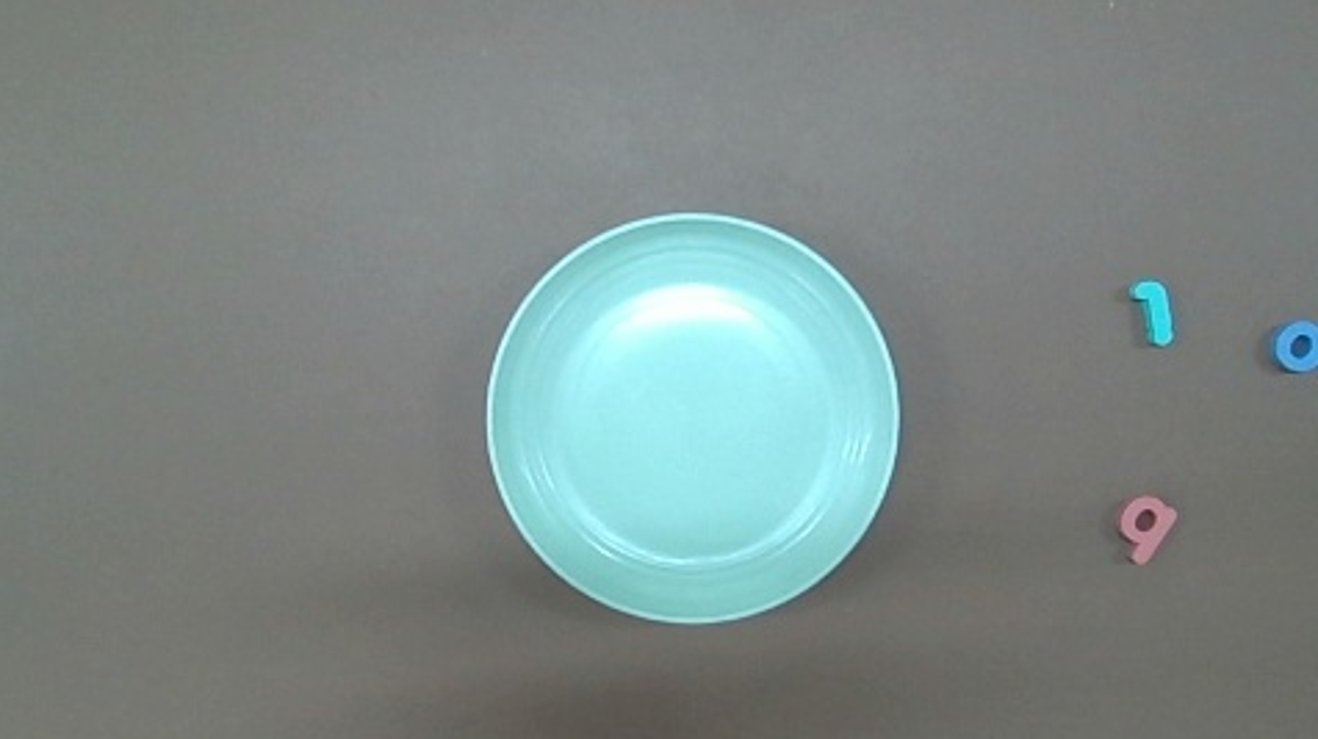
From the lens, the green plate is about 53.3 centimetres away.
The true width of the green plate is 19.7 centimetres.
